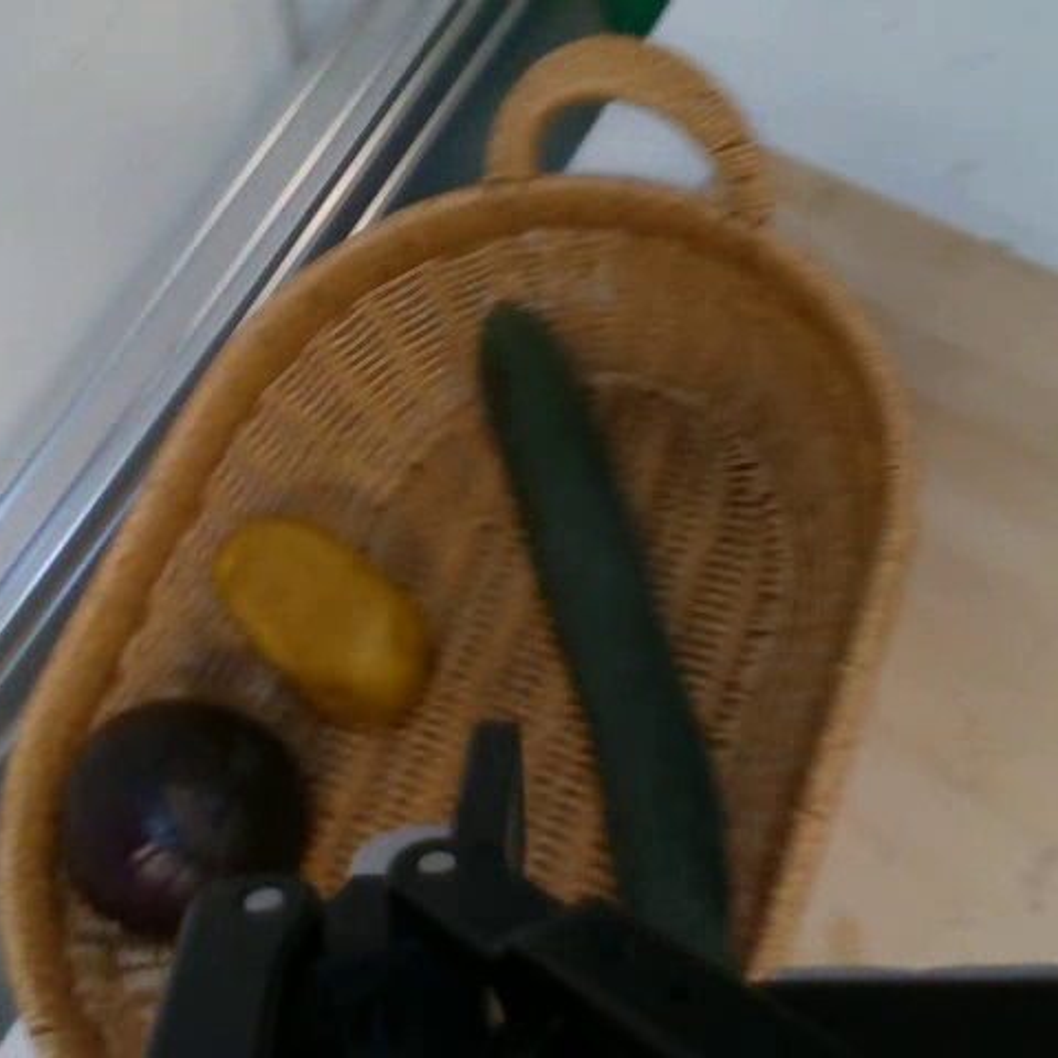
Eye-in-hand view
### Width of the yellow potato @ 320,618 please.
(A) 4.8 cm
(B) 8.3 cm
(A)

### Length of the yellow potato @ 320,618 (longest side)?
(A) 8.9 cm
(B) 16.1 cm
(A)

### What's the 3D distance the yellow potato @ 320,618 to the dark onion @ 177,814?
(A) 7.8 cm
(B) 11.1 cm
(A)

